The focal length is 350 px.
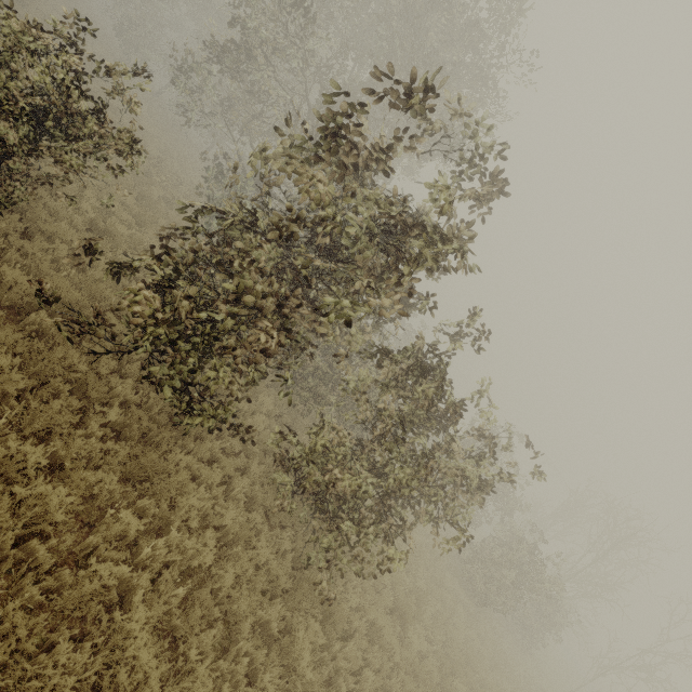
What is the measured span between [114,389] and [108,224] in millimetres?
5638

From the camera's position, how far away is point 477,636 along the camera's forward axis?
1434 centimetres

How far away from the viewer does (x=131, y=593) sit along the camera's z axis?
4555mm

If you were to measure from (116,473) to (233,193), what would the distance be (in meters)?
5.03

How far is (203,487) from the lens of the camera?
22.2ft

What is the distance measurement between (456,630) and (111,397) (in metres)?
14.2

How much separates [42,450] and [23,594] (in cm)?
173

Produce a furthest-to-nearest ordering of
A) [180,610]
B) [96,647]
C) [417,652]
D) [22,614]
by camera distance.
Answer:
[417,652] > [180,610] > [96,647] > [22,614]

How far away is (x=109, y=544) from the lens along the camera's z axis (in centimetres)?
455

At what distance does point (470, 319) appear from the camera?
21.8 feet

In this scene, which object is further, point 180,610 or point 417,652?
point 417,652

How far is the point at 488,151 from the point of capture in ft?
18.0

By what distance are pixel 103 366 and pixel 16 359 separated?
69.9 inches

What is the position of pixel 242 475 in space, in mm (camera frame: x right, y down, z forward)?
(-2497, 3125, 8367)

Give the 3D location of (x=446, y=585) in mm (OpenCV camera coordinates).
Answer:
(4286, 10264, 14828)

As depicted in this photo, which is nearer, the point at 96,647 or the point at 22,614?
the point at 22,614

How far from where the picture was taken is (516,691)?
13336 millimetres

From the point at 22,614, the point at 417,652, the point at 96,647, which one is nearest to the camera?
the point at 22,614

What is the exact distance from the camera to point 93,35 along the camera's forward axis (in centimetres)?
456

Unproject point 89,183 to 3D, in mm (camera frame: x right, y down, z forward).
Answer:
(-7248, -4593, 9766)

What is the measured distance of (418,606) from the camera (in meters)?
11.1
